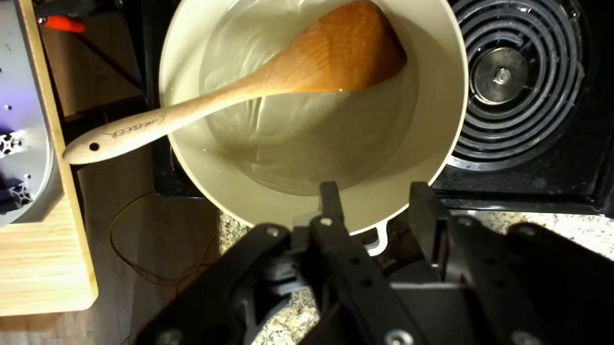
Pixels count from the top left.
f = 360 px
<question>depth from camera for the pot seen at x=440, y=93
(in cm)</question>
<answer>Somewhere near 32.5 centimeters.</answer>
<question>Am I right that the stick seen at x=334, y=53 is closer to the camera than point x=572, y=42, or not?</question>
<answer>Yes.</answer>
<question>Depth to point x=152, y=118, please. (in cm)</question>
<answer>Roughly 26.5 centimeters.</answer>
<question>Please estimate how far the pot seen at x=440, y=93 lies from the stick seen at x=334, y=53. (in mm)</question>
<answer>About 103 millimeters.</answer>
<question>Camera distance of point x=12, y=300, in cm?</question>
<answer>That's 48.2 centimeters.</answer>
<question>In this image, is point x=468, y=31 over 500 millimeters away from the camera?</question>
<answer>No.</answer>
